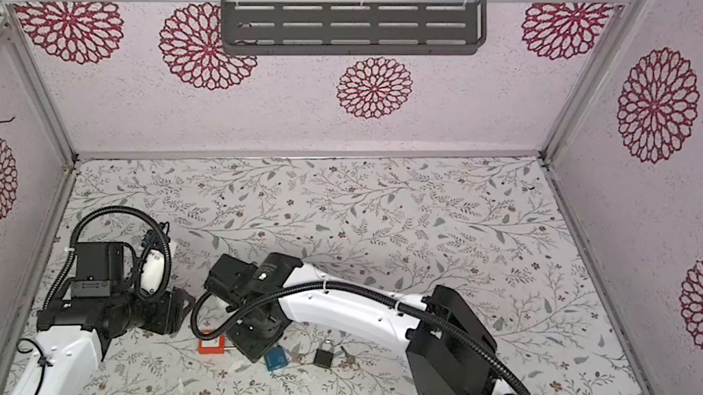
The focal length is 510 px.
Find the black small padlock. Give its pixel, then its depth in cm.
(325, 359), 91.5 cm
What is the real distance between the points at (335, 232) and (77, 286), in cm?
58.4
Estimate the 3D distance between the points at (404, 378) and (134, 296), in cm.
49.0
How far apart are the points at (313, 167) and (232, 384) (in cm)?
54.3
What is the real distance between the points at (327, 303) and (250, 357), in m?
0.243
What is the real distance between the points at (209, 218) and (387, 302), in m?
0.618
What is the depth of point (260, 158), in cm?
123.8
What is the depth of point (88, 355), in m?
0.561
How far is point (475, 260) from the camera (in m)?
1.057
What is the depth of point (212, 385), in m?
0.890
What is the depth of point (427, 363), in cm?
51.2
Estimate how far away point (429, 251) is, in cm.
107.0
